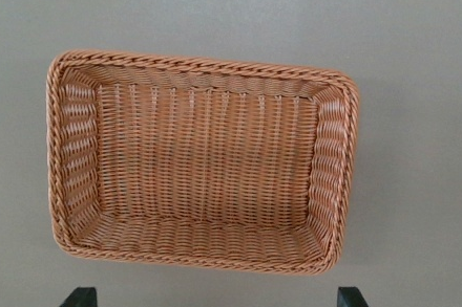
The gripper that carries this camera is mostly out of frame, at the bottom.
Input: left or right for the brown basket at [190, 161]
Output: Left.
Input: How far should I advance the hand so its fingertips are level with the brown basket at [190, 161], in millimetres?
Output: 351 millimetres.
